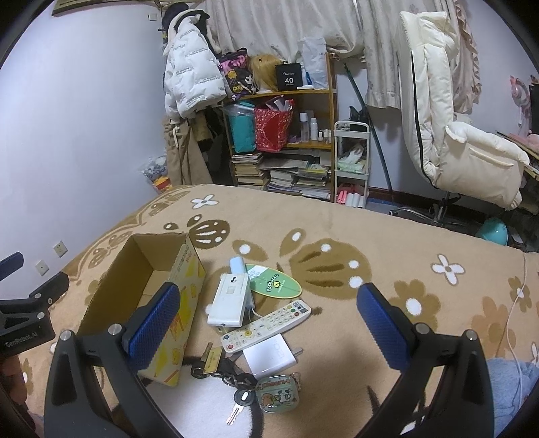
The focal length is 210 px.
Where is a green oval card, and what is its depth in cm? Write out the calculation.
Position in the image: (274, 285)
Edges: (268, 297), (276, 269)
Size in pixels = sqrt((276 - 268)**2 + (297 - 269)**2) = 29 px
Physical size ~ 5.4 cm
Depth = focal length * physical size / size in pixels = 210 * 5.4 / 29 = 39.1 cm
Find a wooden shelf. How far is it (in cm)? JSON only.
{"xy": [310, 145], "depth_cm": 110.5}
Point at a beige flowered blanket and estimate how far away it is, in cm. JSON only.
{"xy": [388, 236], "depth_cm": 43.2}
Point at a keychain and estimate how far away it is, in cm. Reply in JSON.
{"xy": [265, 394], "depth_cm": 19.6}
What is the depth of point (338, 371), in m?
0.224
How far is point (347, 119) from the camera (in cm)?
113.0
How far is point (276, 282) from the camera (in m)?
0.367
